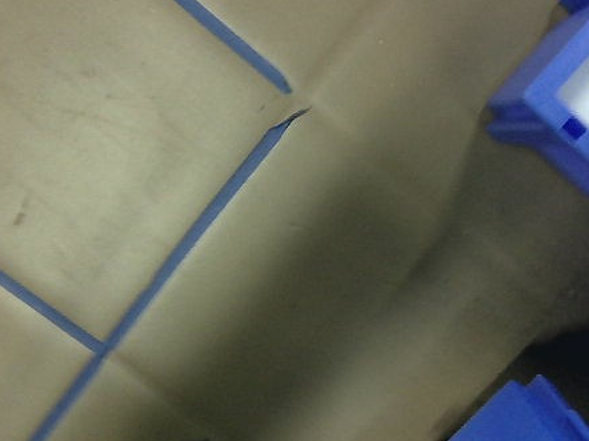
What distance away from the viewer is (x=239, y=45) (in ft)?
1.40

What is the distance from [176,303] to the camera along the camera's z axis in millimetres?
456

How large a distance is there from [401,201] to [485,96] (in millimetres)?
92

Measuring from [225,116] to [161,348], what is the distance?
17.7 centimetres

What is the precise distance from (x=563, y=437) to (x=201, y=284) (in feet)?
0.86

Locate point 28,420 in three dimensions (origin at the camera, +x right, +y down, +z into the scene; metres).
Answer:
(-0.202, 0.152, 0.476)

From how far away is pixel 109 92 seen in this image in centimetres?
43.6

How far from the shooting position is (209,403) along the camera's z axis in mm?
466

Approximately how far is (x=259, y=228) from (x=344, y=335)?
101 mm

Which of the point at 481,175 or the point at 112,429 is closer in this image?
the point at 481,175

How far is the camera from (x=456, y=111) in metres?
0.42

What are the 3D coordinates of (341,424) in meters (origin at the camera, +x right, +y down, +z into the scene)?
(0.036, 0.156, 0.463)

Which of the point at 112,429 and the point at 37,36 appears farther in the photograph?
the point at 112,429

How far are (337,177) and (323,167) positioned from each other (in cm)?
1.3

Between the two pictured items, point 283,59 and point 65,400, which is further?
point 65,400

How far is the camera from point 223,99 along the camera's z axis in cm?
43.2

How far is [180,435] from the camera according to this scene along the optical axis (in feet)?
1.55

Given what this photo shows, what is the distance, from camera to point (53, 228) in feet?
1.48

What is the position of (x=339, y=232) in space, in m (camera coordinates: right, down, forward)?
(0.032, 0.009, 0.441)

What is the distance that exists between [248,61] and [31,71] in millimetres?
147

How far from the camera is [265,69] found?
1.402 feet
